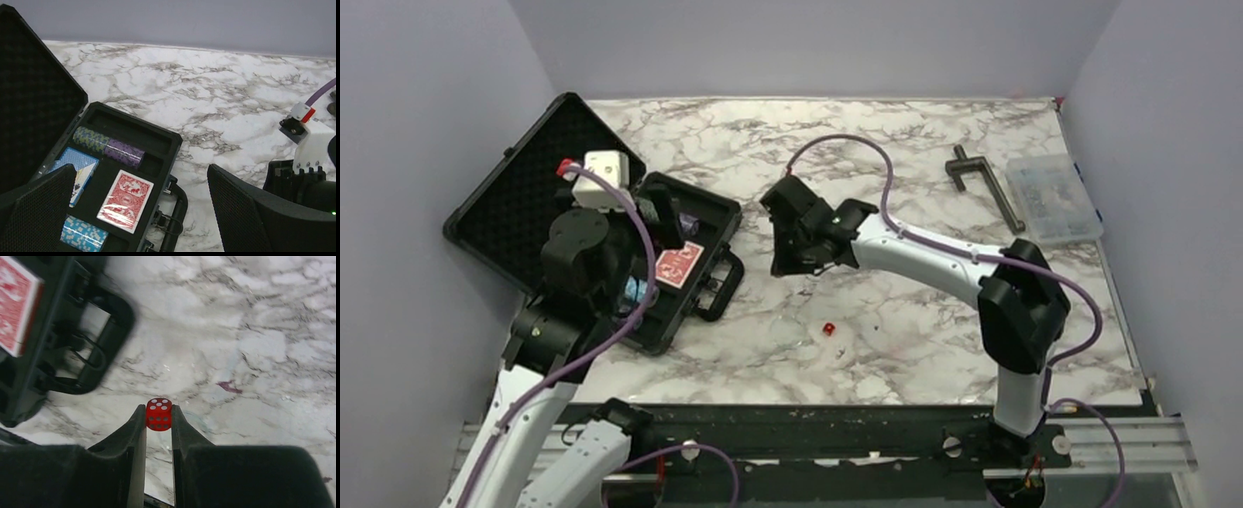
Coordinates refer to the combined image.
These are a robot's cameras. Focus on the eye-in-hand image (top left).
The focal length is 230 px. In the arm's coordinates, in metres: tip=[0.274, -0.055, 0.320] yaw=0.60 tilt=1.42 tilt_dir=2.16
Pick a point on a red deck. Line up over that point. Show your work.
Red deck: pixel (125, 200)
Going straight down, the gripper lands at: (129, 234)
Offset right in the image ≈ -0.009 m
Offset up in the image ≈ 0.054 m
Image right, in the arm's axes = (cos(yaw), sin(yaw)) = (cos(0.60), sin(0.60)) = (0.825, 0.565)
Image up, in the arm's axes = (-sin(yaw), cos(yaw)) = (-0.565, 0.825)
Move = offset right * image right + offset up * image up = -0.009 * (0.825, 0.565) + 0.054 * (-0.565, 0.825) = (-0.038, 0.039) m
Target = tip + move = (0.274, -0.055) + (-0.038, 0.039) = (0.236, -0.016) m
Distance to move = sqrt((-0.038)^2 + 0.039^2) = 0.054 m
Lined up already (within 0.02 m)? 0.054 >= 0.02, so no
